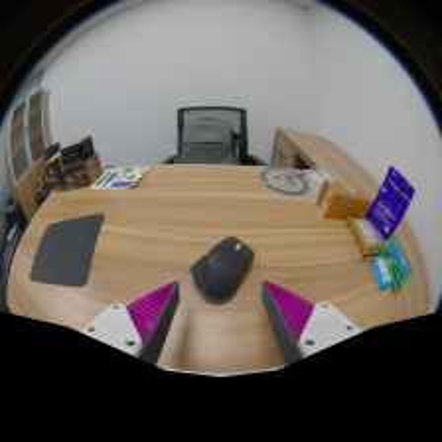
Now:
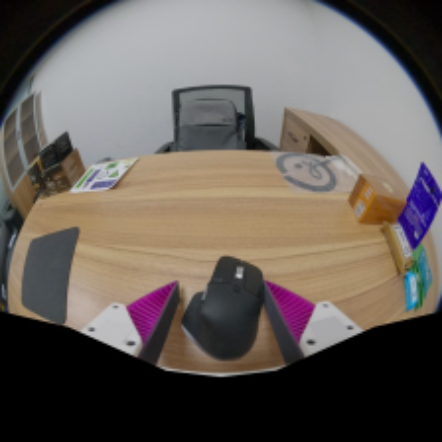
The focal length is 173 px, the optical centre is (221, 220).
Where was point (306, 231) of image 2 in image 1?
[277, 220]
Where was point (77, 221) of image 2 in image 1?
[101, 210]
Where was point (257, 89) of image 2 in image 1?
[251, 111]
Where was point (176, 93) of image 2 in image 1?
[180, 112]
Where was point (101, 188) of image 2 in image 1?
[121, 187]
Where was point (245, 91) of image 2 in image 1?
[241, 113]
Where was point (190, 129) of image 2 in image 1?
[192, 145]
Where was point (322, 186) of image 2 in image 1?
[295, 191]
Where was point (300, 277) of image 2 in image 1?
[271, 247]
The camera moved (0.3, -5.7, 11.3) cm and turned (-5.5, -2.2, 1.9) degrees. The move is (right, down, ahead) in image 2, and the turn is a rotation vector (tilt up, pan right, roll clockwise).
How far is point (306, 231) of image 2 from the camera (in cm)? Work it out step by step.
Match in image 1: (277, 220)
Lens distortion: too large to triangulate
Estimated depth ≈ 25.2 cm
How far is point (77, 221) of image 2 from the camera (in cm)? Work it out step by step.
Match in image 1: (101, 210)
Lens distortion: too large to triangulate
Estimated depth ≈ 27.2 cm
